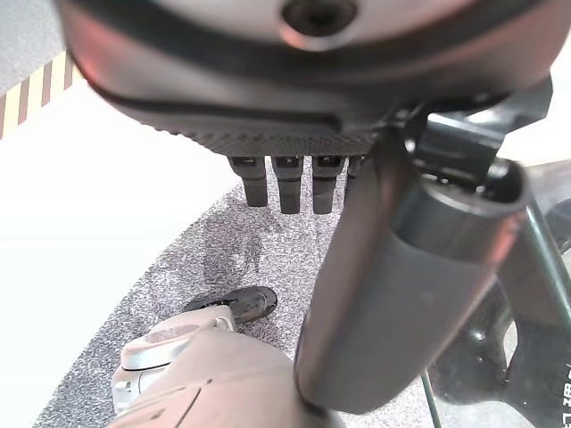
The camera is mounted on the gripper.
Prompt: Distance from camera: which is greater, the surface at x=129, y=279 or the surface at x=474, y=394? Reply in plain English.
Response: Looking at the surface at x=129, y=279 and the surface at x=474, y=394, the one further back is the surface at x=129, y=279.

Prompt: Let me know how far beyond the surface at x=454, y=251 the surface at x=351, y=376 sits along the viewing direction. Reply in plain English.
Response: The surface at x=351, y=376 is farther from the camera than the surface at x=454, y=251 by 27 millimetres.

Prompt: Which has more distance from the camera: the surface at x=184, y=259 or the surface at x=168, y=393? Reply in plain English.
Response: For the surface at x=168, y=393 versus the surface at x=184, y=259, the deeper object is the surface at x=184, y=259.

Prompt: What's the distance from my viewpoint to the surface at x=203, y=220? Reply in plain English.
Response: The surface at x=203, y=220 lies at roughly 579 millimetres from the camera.

